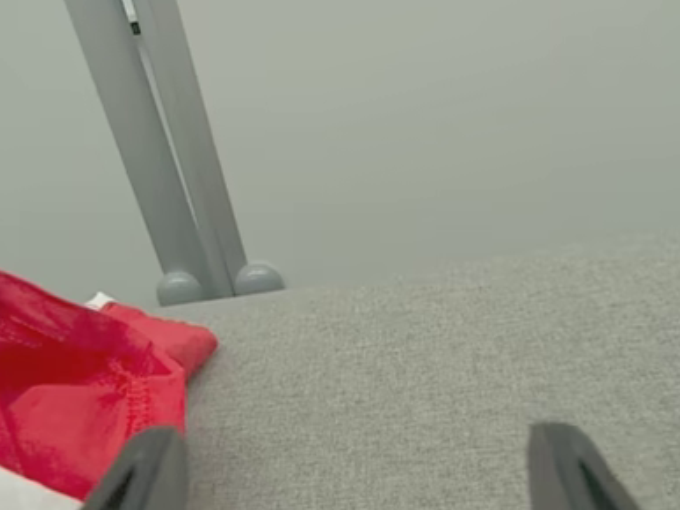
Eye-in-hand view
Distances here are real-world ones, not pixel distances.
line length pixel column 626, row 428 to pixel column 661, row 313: 7.5 cm
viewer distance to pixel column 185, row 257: 74.2 cm
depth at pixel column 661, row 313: 32.7 cm
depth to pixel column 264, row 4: 63.8 cm
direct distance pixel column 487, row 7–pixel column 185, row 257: 31.0 cm
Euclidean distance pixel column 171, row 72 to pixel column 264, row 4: 8.6 cm
